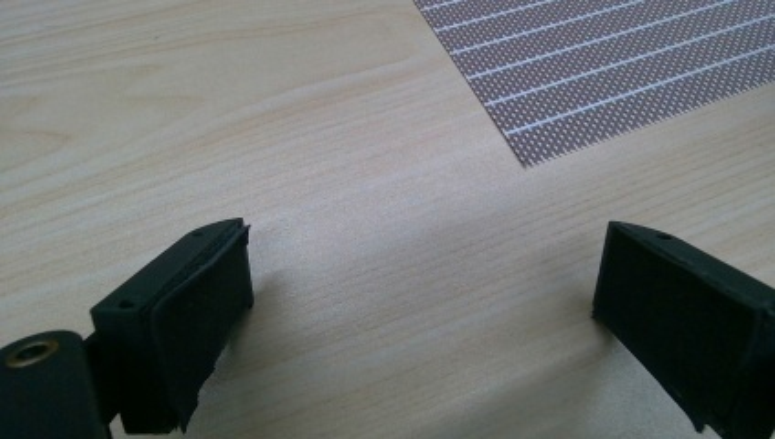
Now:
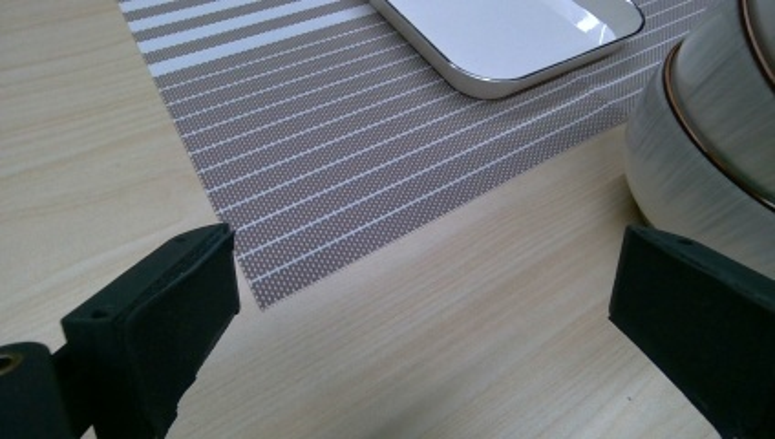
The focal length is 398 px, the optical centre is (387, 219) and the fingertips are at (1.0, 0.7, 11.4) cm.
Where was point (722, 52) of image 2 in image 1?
out of view
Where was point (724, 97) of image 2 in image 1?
out of view
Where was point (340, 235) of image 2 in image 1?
[607, 97]
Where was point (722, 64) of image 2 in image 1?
out of view
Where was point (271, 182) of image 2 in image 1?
[514, 27]
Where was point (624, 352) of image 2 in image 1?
out of view
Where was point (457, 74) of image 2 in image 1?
out of view
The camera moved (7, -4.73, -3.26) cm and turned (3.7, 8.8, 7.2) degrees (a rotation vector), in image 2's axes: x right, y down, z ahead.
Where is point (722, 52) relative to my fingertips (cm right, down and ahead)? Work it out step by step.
Same point in image 1: out of view, so can't triangulate
Depth by eye ~ 12.4 cm
Right of the camera = (x - centre x) * depth / focal length = (722 - 387) * 12.4 / 398 = 10.4 cm
Down from the camera = (y - centre y) * depth / focal length = (52 - 219) * 12.4 / 398 = -5.2 cm
Offset = (right, down, depth) - fingertips = (10.4, -5.2, 12.4) - (1.0, 0.7, 11.4) = (9.4, -5.9, 1.0) cm
Between the fingers? no
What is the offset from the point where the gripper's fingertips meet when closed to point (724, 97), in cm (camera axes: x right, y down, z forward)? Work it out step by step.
Same point in image 1: out of view, so can't triangulate
Depth by eye ~ 12.3 cm
Right of the camera = (x - centre x) * depth / focal length = (724 - 387) * 12.3 / 398 = 10.4 cm
Down from the camera = (y - centre y) * depth / focal length = (97 - 219) * 12.3 / 398 = -3.8 cm
Offset = (right, down, depth) - fingertips = (10.4, -3.8, 12.3) - (1.0, 0.7, 11.4) = (9.4, -4.5, 0.9) cm
Between the fingers? no
